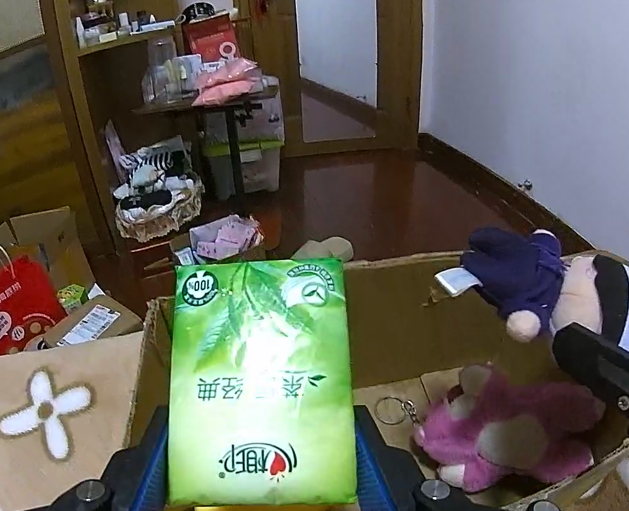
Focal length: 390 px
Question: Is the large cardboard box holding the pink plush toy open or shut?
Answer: It is open.

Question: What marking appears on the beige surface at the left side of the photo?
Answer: It bears a white, four-petalled flower shape.

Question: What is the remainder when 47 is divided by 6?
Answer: The remainder is 5.

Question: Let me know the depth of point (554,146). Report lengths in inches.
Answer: roughly 48.7 in

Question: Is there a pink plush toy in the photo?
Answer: Yes, there is.

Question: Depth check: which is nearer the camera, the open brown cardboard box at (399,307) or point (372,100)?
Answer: the open brown cardboard box at (399,307)

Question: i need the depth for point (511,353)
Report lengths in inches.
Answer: roughly 10.3 in

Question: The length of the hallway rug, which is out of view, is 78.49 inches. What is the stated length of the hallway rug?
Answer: The hallway rug is stated to be 78.49 inches long.

